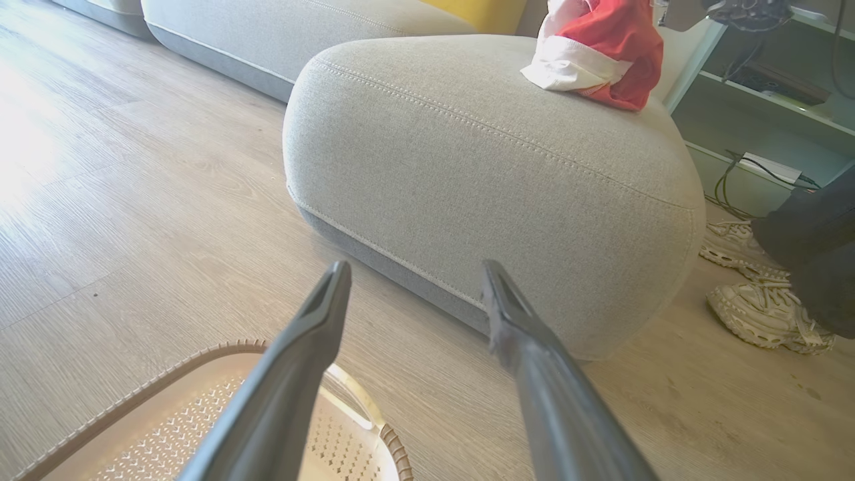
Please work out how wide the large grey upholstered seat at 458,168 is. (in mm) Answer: approx. 335 mm
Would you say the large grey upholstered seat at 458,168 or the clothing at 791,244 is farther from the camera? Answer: the clothing
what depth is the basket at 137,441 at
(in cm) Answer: approx. 26 cm
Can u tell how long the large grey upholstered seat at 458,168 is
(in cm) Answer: approx. 54 cm
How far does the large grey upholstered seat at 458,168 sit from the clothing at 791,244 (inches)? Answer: approx. 41 in
